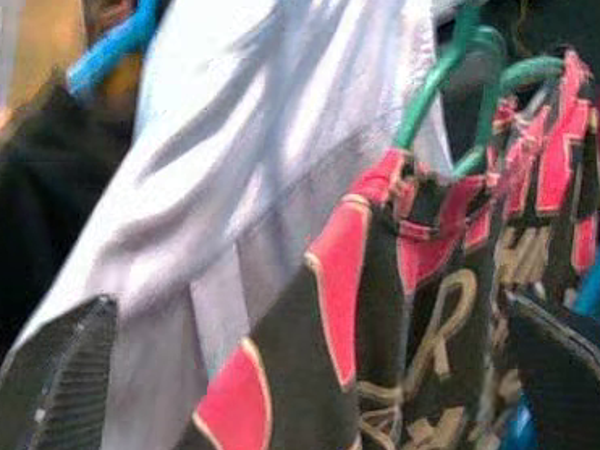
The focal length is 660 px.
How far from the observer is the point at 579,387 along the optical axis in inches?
3.46

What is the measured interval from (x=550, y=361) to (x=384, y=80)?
0.238m

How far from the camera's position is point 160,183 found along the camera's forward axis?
0.225m

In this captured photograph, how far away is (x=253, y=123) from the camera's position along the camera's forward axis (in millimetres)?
264

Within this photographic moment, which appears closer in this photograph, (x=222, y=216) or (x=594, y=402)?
(x=594, y=402)

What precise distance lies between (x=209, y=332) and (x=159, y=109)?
0.316 ft

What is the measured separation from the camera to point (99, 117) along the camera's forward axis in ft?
0.842

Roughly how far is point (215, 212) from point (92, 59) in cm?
8.0

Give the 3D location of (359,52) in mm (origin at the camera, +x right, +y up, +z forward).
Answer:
(28, 81, 310)

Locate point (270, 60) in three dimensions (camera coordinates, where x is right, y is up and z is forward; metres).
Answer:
(-0.012, 0.066, 0.263)

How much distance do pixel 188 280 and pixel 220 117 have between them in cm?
6.3

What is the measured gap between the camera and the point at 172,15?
231mm

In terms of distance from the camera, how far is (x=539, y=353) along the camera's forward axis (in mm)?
100

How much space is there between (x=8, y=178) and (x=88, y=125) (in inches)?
1.48

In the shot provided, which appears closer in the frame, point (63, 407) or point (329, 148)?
point (63, 407)

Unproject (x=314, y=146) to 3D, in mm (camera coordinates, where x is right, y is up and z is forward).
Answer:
(6, 36, 299)

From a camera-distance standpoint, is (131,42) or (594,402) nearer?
(594,402)

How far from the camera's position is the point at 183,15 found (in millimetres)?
233

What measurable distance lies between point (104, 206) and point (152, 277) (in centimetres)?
3.3

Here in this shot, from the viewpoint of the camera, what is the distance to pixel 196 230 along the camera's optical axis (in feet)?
0.806

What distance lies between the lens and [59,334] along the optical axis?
9.3cm
